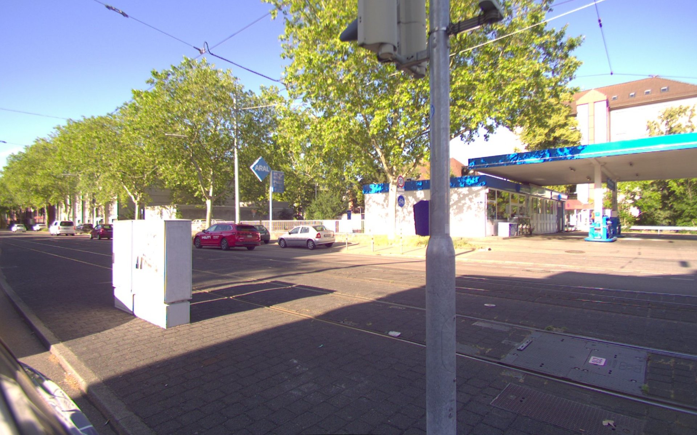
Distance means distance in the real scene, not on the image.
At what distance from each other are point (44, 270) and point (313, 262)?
26.8 feet

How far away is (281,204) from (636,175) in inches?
1755

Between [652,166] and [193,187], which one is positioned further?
[193,187]

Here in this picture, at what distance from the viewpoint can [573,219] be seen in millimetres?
49817

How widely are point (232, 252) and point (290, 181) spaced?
4367 centimetres

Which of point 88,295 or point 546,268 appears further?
point 546,268

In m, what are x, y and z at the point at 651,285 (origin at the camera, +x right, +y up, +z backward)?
(6.46, -1.42, -7.61)

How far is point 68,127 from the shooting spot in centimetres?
5034

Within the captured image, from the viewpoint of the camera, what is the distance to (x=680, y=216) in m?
41.6

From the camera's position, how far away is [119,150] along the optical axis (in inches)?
1646

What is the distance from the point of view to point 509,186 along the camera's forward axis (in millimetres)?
25995

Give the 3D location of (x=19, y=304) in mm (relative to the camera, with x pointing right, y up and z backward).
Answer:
(-5651, -1500, -6328)

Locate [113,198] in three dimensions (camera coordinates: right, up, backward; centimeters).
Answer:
(-3260, 241, -5153)

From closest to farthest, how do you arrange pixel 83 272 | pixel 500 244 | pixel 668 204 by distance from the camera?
1. pixel 83 272
2. pixel 500 244
3. pixel 668 204

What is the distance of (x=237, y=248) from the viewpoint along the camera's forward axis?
1846 centimetres

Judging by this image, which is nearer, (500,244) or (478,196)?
(500,244)

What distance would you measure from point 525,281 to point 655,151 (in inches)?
609

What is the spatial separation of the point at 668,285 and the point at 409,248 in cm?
1254

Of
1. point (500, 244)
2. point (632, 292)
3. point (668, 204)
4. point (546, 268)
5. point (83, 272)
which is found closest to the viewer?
point (632, 292)

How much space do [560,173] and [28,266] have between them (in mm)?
30020

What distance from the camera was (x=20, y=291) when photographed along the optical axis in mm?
7684

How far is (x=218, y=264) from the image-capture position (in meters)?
12.1

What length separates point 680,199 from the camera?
4079cm
